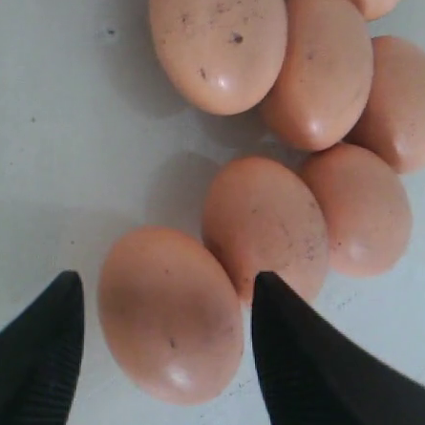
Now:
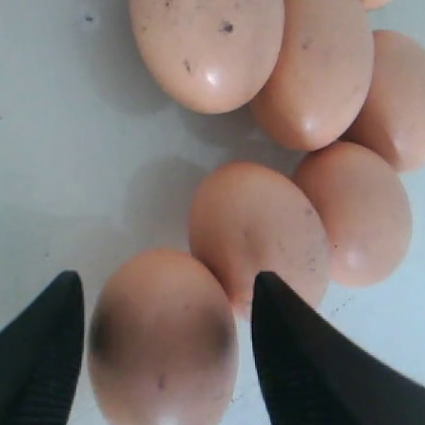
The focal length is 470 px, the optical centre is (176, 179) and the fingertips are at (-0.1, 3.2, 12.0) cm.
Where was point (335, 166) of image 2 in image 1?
[338, 166]
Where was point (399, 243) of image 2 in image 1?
[400, 239]
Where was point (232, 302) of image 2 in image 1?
[237, 287]
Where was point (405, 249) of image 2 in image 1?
[405, 245]
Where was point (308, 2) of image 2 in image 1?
[312, 15]
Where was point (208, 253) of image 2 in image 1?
[217, 241]
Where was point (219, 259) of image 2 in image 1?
[228, 246]
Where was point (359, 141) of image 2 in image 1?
[361, 144]
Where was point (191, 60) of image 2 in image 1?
[205, 68]
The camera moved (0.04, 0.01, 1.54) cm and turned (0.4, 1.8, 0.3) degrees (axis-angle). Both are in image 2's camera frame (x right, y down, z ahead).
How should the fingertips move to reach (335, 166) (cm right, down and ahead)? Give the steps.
In image 1: (338, 166)
Lens distortion: small
Without the rotation = (338, 166) rotated by (-0.4, -1.8, -0.3) degrees = (322, 169)
Shift in x = 322 - 335 = -13 px
Pixels from centre = 322 - 176 = 146 px
Depth = (focal length · move right - pixels from centre · move ahead) / shift = (470 · 0.04 - 146 · 1.54) / (-13) = (18.8 - 224.84) / (-13) = -206.04 / (-13) = 15.8 cm
Right of the camera = (x - centre x) · depth / focal length = (335 - 176) · 15.8 / 470 = 5.3 cm
Down from the camera = (y - centre y) · depth / focal length = (166 - 179) · 15.8 / 470 = -0.4 cm
From the fingertips = (right, down, depth) - fingertips = (5.3, -0.4, 15.8) - (-0.1, 3.2, 12.0) = (5.4, -3.6, 3.8) cm
Between the fingers? no
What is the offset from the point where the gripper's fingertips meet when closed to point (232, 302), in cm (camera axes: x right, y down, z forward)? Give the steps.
In image 1: (237, 287)
Lens distortion: small
Without the rotation = (237, 287) rotated by (-0.4, -1.8, -0.3) degrees = (223, 290)
Shift in y = 290 - 302 = -12 px
Pixels from centre = 290 - 179 = 111 px
Depth = (focal length · move down - pixels from centre · move ahead) / shift = (470 · 0.01 - 111 · 1.54) / (-12) = (4.7 - 170.94) / (-12) = -166.24 / (-12) = 13.9 cm
Right of the camera = (x - centre x) · depth / focal length = (232 - 176) · 13.9 / 470 = 1.7 cm
Down from the camera = (y - centre y) · depth / focal length = (302 - 179) · 13.9 / 470 = 3.6 cm
From the fingertips = (right, down, depth) - fingertips = (1.7, 3.6, 13.9) - (-0.1, 3.2, 12.0) = (1.8, 0.4, 1.9) cm
Between the fingers? no
